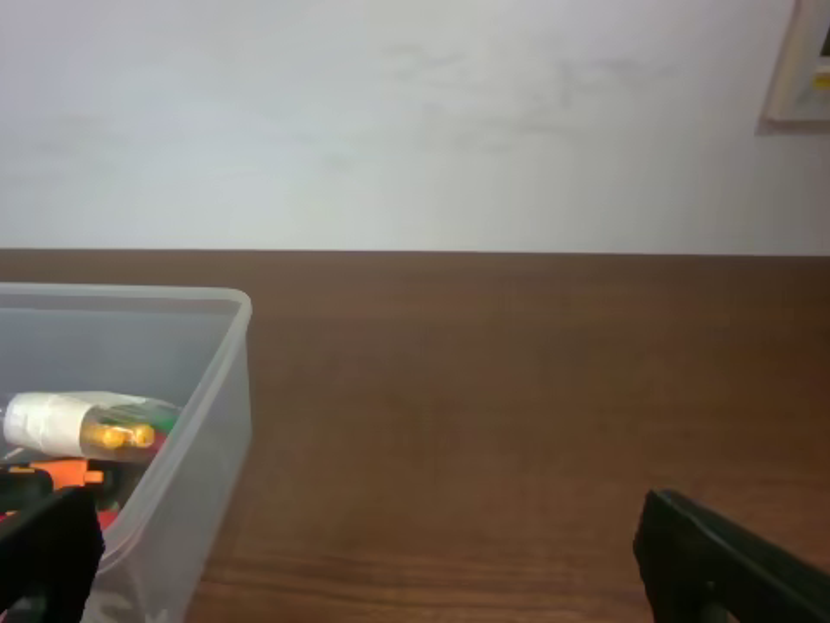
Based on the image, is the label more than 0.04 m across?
No
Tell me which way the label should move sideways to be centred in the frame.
right
